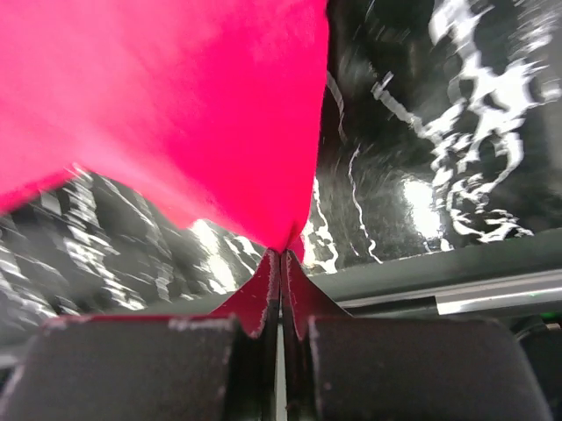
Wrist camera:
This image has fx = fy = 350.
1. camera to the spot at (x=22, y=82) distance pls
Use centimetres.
26 cm.
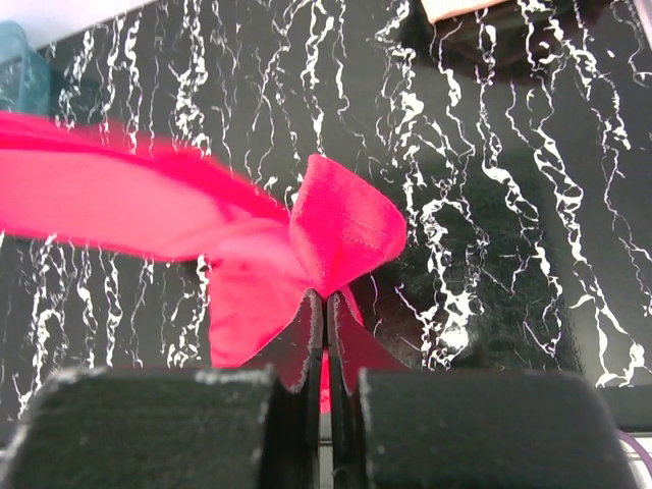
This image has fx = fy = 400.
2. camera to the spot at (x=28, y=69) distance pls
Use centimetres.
76 cm.
